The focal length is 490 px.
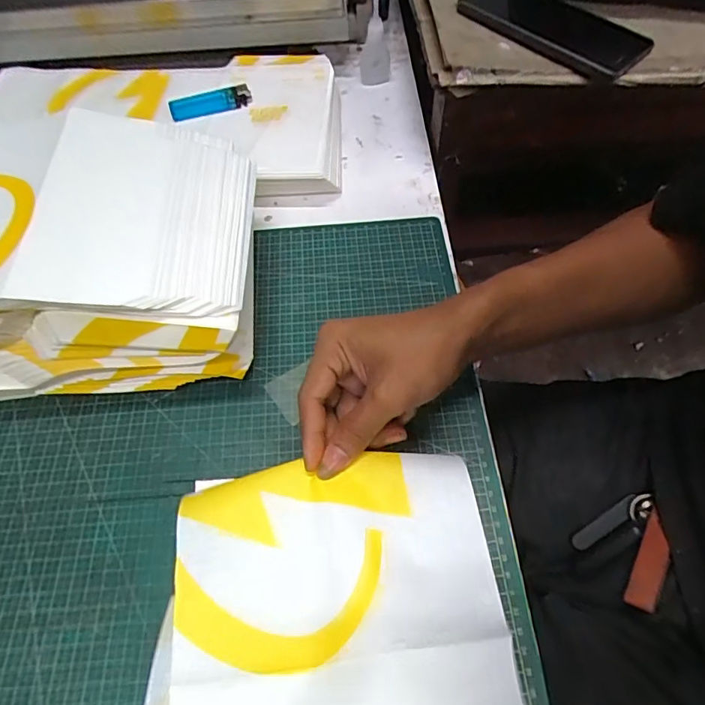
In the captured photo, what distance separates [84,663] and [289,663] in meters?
0.136

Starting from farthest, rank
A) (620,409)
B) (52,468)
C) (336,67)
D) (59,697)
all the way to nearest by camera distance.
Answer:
1. (336,67)
2. (620,409)
3. (52,468)
4. (59,697)

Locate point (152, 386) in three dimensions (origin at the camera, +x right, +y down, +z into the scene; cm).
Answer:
(-14.7, 2.5, 35.8)

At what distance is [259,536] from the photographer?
282mm

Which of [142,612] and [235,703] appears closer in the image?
[235,703]

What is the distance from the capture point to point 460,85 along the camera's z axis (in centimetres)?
42.1

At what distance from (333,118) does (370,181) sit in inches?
3.56

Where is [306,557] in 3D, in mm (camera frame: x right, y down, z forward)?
(-26, 117, 278)

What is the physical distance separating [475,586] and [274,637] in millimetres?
109

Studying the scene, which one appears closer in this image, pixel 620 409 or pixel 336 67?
pixel 620 409

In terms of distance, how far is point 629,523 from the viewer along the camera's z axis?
0.411m

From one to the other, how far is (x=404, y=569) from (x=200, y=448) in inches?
6.66

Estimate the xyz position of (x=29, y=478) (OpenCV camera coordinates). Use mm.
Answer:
(-231, 91, 348)

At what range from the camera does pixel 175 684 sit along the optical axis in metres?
0.242

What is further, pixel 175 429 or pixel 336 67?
pixel 336 67

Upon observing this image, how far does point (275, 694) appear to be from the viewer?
0.239m

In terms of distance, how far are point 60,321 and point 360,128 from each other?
1.228 feet

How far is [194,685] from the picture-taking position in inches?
9.50

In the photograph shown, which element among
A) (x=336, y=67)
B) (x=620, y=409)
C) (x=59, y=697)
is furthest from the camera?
(x=336, y=67)

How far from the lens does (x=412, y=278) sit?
0.423m

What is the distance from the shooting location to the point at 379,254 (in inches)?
17.29

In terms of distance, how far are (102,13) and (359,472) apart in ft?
1.978

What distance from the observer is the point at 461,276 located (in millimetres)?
1324
